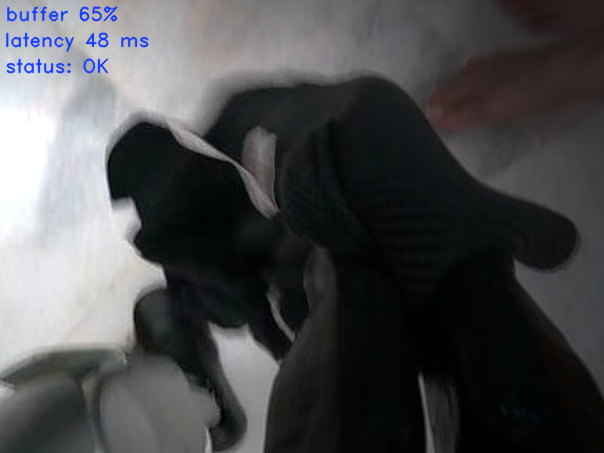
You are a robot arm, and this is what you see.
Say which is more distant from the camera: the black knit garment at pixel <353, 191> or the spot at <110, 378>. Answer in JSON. {"answer": "spot at <110, 378>"}
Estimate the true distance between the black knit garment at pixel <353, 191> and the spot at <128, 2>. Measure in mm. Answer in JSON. {"answer_mm": 664}
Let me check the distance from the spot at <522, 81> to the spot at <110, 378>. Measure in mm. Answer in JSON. {"answer_mm": 460}
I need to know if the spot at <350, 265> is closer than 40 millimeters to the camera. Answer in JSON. {"answer": false}
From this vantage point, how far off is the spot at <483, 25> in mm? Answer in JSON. {"answer_mm": 686}
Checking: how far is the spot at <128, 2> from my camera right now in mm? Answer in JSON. {"answer_mm": 652}
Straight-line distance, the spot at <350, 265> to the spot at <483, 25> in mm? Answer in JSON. {"answer_mm": 700}
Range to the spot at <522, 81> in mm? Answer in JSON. {"answer_mm": 544}
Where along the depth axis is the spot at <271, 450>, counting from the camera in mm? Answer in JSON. {"answer_mm": 65}
